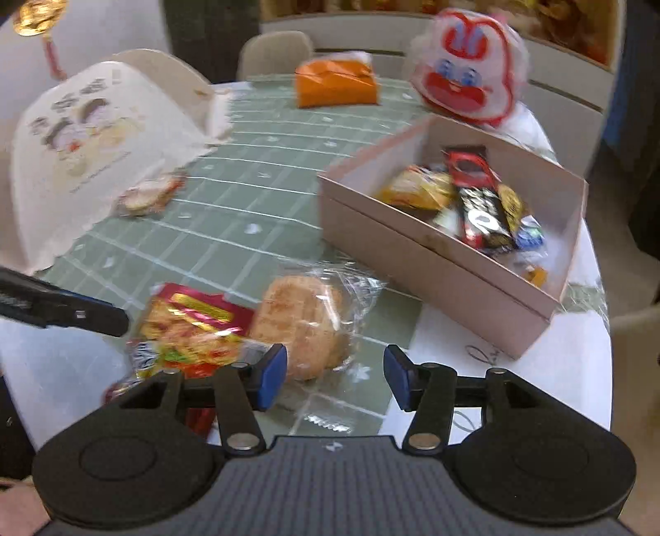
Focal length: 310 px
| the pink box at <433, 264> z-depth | 199mm |
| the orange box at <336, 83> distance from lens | 483mm |
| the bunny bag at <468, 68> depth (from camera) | 381mm |
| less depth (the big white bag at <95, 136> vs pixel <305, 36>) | the big white bag at <95, 136> |
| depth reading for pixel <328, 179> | 226mm |
